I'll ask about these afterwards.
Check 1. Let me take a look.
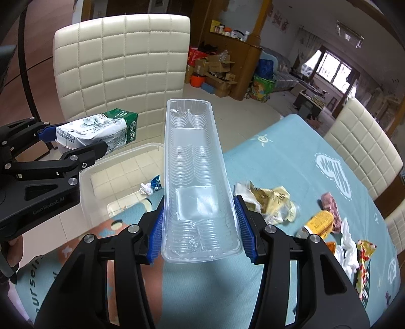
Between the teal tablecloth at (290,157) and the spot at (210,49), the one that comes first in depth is the teal tablecloth at (290,157).
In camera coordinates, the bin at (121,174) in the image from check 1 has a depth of 51 centimetres.
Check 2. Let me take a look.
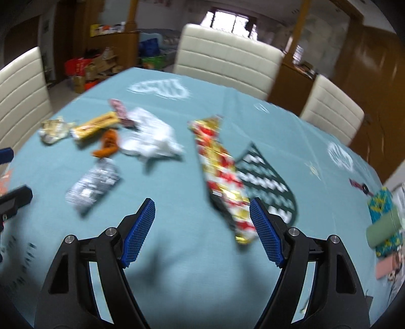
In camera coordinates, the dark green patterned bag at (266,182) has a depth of 23 centimetres.
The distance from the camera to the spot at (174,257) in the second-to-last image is 9 centimetres.
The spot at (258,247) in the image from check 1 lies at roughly 6 centimetres from the camera.
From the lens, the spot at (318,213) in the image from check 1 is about 19 centimetres away.
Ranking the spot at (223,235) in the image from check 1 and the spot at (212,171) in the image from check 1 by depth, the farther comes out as the spot at (212,171) in the image from check 1.
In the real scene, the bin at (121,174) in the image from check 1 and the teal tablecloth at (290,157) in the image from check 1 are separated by 53 centimetres, point to point.
